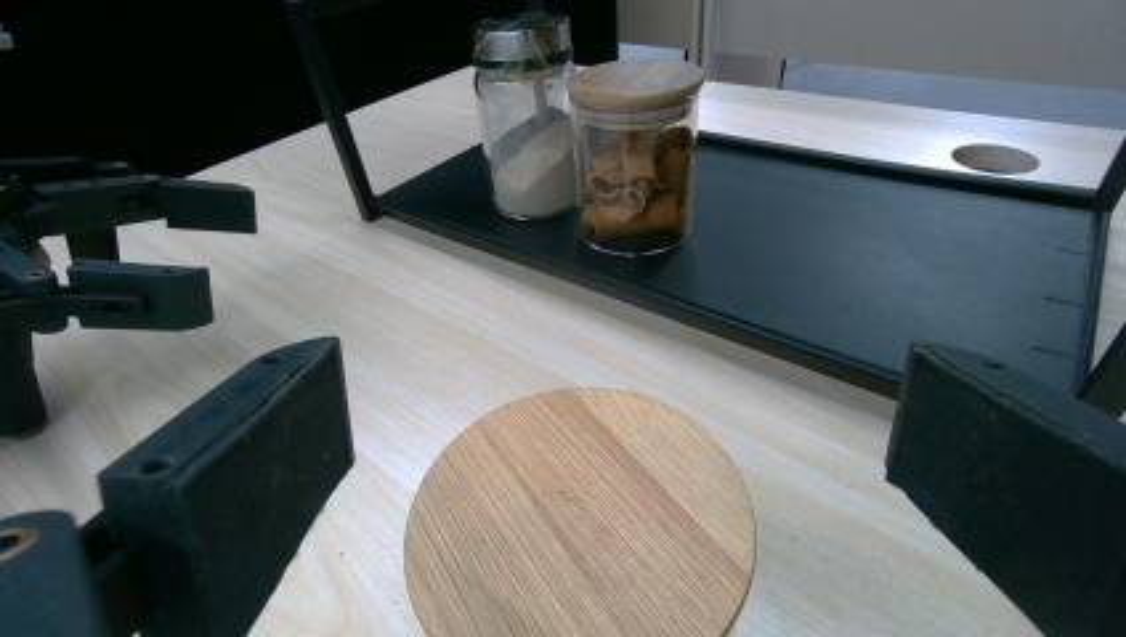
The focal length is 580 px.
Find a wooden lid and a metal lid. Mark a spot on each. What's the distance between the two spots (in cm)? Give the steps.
Wooden lid: pixel (628, 86), depth ≈ 29.0 cm
Metal lid: pixel (521, 43), depth ≈ 31.8 cm
Difference in the image plane ≈ 6.6 cm
Depth difference = 31.8 - 29.0 = 2.8 cm
Total distance = √(difference in the image plane² + depth difference²) = √(6.6² + 2.8²) = 7.2 cm
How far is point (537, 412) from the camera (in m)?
0.135
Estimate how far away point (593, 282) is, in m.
0.307
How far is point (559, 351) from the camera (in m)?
0.272
